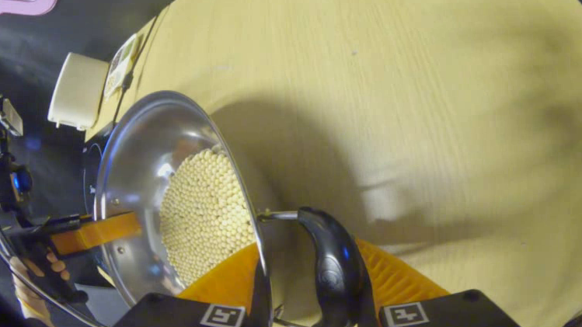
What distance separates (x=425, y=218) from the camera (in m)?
0.154

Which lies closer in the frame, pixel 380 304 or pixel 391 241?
pixel 380 304

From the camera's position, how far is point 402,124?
0.168m

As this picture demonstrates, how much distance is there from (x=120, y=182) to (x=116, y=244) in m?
0.088

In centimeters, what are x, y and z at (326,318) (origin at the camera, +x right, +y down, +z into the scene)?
(1.4, 8.1, 9.2)

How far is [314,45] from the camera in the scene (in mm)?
211

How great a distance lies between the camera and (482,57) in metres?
0.132

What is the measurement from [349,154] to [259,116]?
3.96 inches

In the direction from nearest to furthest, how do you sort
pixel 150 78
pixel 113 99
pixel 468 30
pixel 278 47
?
pixel 468 30 < pixel 278 47 < pixel 150 78 < pixel 113 99

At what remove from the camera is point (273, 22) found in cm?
24.2

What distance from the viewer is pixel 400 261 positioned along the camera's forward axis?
10.7 centimetres

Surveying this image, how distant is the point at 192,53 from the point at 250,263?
34.3 cm

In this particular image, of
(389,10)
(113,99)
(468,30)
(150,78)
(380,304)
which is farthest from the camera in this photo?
(113,99)

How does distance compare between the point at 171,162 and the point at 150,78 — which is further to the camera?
the point at 150,78

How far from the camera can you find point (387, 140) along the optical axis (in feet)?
0.567

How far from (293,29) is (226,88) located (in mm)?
106

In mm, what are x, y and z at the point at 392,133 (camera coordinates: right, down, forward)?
(75, -24, 171)

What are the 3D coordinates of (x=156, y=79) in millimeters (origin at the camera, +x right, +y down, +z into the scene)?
(-244, -161, 375)

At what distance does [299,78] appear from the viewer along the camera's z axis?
0.217m

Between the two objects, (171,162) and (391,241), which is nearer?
(391,241)

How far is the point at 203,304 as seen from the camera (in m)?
0.071

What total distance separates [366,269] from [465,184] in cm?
10.0
